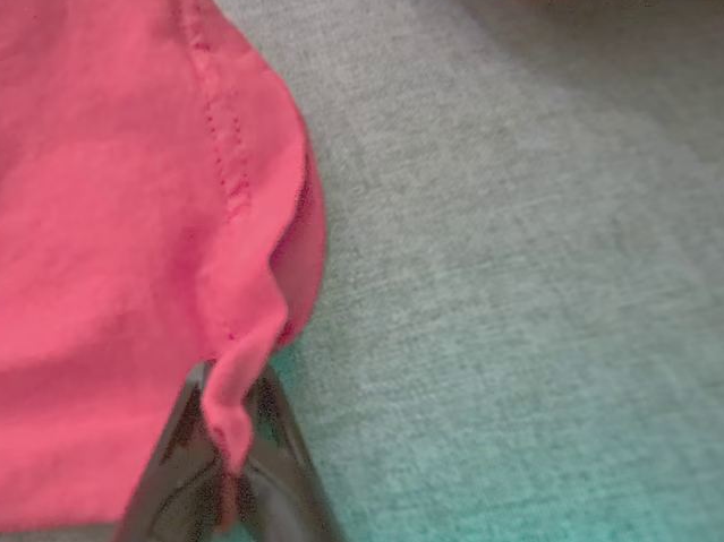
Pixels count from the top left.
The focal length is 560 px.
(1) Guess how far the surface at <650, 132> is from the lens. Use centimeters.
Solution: around 12 centimeters
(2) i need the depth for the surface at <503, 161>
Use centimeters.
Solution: around 12 centimeters
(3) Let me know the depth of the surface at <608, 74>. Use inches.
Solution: around 5 inches
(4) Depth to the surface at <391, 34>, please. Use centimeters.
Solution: around 15 centimeters
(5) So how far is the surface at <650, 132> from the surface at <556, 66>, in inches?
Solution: around 1 inch
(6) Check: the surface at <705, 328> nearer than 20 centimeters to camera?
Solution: yes
